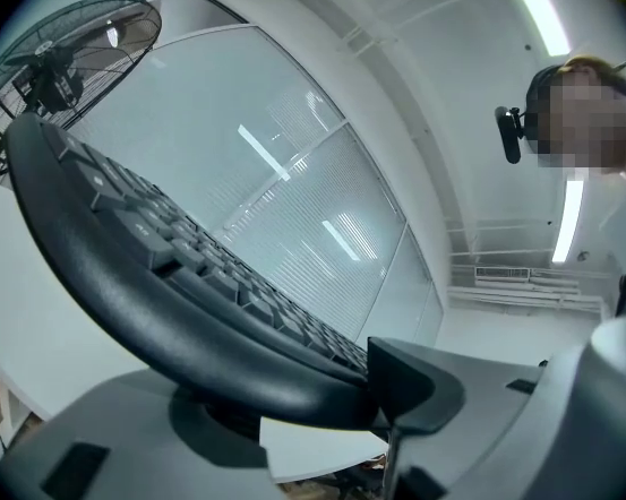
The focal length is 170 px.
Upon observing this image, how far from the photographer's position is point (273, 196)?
0.798 m

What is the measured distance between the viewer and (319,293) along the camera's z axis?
3.046ft

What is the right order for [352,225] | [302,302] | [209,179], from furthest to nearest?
[352,225] > [302,302] > [209,179]

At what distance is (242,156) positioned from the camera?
2.317 ft

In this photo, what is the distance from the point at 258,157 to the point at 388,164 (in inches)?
46.07

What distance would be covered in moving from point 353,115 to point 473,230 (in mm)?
2331

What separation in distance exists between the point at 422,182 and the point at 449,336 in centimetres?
241.1

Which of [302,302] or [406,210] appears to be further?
[406,210]

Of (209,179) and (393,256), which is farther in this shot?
(393,256)

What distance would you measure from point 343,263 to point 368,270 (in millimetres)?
257

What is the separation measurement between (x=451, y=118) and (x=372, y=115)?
0.909 m

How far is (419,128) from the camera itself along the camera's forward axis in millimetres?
1592

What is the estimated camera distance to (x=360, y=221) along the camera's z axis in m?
1.147

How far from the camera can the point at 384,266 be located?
129.0 cm

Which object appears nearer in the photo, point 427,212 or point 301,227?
point 301,227

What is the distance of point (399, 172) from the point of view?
148.0 centimetres

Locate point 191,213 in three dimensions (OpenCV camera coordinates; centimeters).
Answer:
(-47.3, -14.7, 59.0)

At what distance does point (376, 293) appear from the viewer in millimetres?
1222

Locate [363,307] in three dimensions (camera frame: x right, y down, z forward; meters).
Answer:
(0.357, 0.402, 1.136)

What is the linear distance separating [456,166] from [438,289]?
1636mm

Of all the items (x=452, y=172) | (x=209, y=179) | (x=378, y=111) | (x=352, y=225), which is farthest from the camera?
(x=452, y=172)

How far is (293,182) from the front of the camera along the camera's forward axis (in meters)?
0.863

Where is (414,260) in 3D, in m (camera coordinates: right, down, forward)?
(1.066, 0.107, 1.632)
